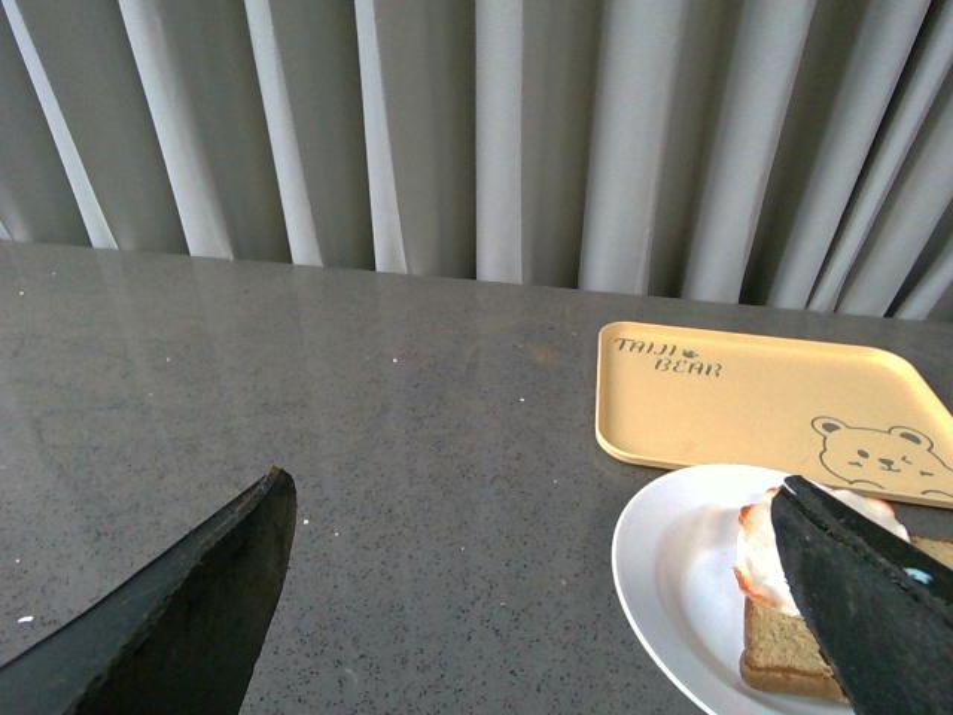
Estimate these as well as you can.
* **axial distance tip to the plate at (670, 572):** 7in
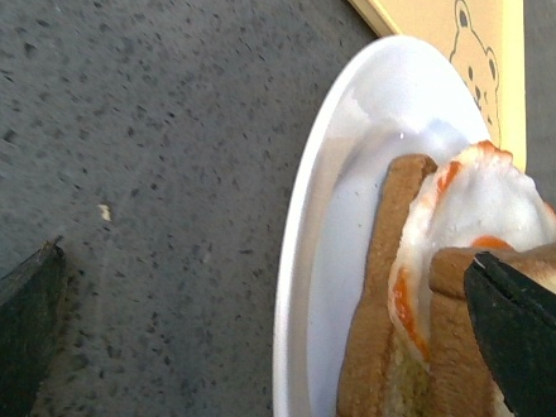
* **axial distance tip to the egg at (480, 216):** 3in
